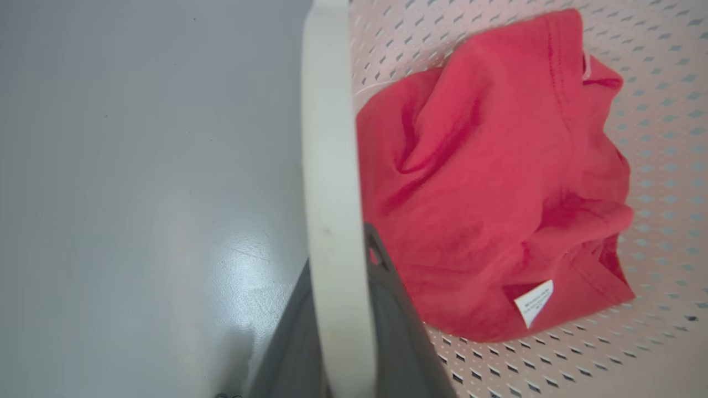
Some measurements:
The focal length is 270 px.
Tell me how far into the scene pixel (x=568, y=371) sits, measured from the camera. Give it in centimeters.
15.4
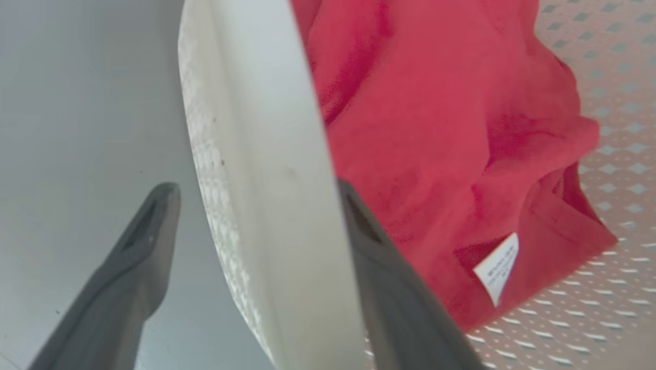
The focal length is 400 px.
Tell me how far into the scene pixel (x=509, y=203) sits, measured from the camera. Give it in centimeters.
18.1
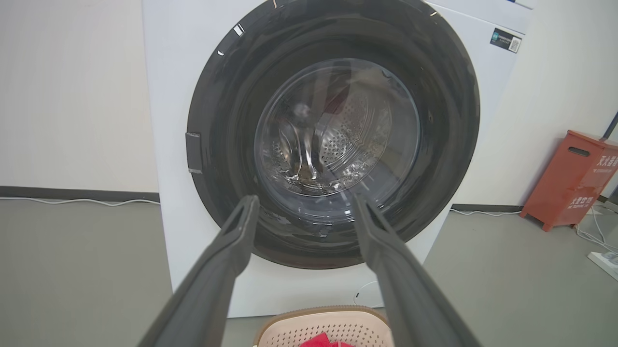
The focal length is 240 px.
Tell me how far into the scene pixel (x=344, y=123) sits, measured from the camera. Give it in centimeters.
42.5
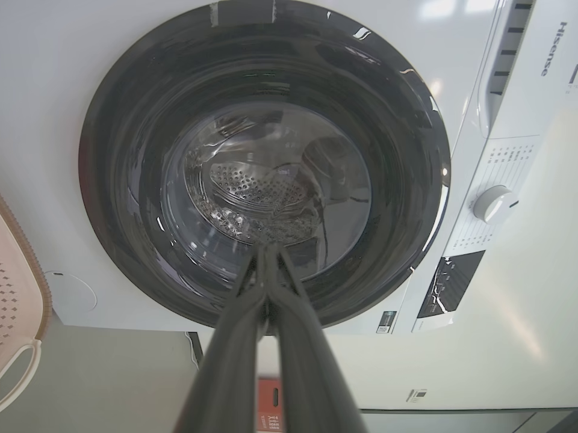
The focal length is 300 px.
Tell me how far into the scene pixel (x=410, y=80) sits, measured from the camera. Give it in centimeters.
31.3
